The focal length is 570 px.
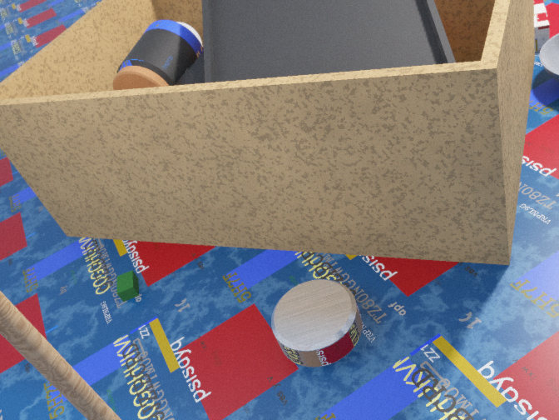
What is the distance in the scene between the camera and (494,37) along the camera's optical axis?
0.456m

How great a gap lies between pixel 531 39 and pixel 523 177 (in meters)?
0.225

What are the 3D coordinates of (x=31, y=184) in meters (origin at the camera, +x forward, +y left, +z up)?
(0.771, 0.329, 0.034)

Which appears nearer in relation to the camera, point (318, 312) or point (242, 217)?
point (318, 312)

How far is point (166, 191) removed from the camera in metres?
0.675

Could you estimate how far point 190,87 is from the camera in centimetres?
55.6

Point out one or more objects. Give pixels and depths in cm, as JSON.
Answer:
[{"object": "jar", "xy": [159, 57], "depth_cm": 72.1}, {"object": "block", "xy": [127, 286], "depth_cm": 68.6}, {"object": "can", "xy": [317, 322], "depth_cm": 53.4}]

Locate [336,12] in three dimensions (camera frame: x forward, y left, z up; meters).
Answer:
(0.680, -0.068, 0.234)

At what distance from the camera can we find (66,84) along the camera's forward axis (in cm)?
80.9

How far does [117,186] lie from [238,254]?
16.9cm

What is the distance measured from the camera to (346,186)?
564mm

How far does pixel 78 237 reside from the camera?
82.4cm

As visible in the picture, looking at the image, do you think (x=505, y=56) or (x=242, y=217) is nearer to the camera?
(x=505, y=56)

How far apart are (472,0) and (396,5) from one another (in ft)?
0.579

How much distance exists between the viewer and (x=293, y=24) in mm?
685

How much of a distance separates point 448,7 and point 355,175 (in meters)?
0.389

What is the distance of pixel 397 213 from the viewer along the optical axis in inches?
22.24

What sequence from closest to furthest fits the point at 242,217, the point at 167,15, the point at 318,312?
1. the point at 318,312
2. the point at 242,217
3. the point at 167,15
